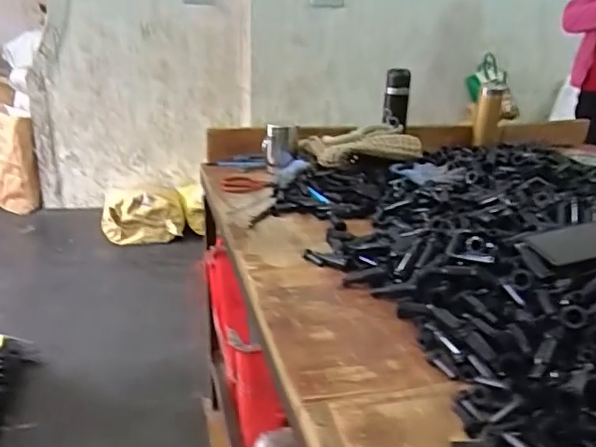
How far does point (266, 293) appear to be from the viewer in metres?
0.72

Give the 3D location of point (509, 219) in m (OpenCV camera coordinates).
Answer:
(0.297, -0.005, 0.746)

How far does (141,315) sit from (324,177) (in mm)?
1211

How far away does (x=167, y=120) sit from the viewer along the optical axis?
103.29 inches

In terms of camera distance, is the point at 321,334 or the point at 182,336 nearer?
the point at 321,334

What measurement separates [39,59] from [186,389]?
1.78 metres

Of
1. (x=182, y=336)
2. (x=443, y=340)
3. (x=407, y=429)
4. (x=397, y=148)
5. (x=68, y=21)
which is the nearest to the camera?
(x=407, y=429)

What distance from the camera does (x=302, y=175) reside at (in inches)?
44.80

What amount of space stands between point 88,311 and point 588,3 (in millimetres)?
2192

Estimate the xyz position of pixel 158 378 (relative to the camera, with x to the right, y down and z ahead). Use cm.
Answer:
(-43.0, 47.8, 161.0)

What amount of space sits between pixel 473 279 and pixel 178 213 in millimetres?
1946

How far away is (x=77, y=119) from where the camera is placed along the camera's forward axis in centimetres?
257.7

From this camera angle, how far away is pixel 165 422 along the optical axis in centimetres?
146.1

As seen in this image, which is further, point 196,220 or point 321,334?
point 196,220

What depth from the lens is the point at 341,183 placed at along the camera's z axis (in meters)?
1.09

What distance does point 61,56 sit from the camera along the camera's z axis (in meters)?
2.43

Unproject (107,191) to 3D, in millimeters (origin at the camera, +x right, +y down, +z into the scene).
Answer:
(-994, -167, 2708)

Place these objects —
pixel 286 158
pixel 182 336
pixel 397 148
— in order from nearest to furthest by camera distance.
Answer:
pixel 397 148 < pixel 286 158 < pixel 182 336

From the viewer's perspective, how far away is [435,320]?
25.17 inches

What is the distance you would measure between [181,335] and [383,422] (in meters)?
1.45

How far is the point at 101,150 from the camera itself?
271.8cm

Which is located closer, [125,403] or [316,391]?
[316,391]

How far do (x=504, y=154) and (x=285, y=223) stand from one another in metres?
0.48
